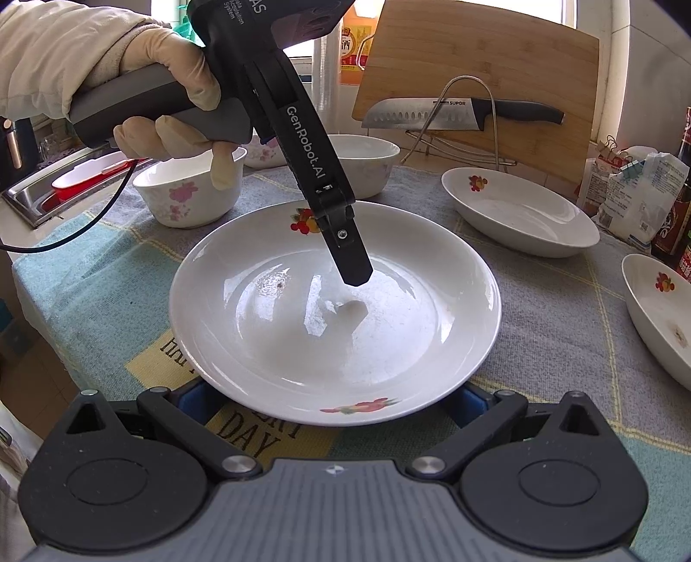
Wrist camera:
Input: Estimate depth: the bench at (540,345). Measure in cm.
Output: 17.6 cm
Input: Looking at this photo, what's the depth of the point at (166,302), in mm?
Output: 202 mm
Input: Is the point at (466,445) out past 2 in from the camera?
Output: yep
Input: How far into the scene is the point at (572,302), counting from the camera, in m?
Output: 0.210 m
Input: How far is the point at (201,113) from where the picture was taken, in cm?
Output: 15.5 cm
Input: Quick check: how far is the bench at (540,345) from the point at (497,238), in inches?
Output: 4.5 in
